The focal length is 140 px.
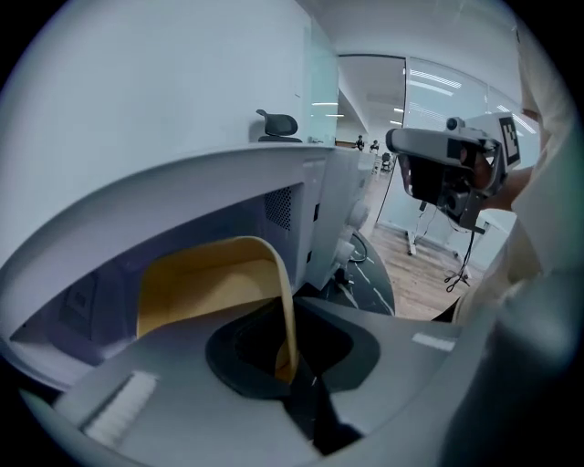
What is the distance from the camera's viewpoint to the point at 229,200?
0.255ft

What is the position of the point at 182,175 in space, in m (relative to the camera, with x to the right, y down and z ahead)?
(-0.051, -0.026, 0.051)

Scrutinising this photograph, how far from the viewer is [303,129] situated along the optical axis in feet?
3.712

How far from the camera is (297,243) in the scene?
0.556 ft

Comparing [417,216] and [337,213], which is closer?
[337,213]

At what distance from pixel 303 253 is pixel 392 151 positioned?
6.43 inches

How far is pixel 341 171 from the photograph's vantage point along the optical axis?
0.434 ft

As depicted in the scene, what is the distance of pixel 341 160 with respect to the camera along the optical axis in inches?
4.98

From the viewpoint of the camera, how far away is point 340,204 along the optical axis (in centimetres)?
15.2

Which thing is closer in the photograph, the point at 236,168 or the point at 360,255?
the point at 236,168

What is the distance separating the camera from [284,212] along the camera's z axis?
0.526 ft

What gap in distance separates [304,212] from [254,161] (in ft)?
0.271

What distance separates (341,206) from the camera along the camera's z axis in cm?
15.2

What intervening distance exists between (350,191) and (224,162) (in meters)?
0.127

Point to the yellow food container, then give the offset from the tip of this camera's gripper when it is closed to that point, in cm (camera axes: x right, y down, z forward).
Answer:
(205, 287), offset (-10.6, 1.0, 2.6)

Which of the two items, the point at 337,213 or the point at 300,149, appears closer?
the point at 300,149

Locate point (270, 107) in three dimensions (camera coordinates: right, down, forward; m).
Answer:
(-0.143, -0.858, 0.745)

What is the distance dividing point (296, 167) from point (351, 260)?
1.012 ft
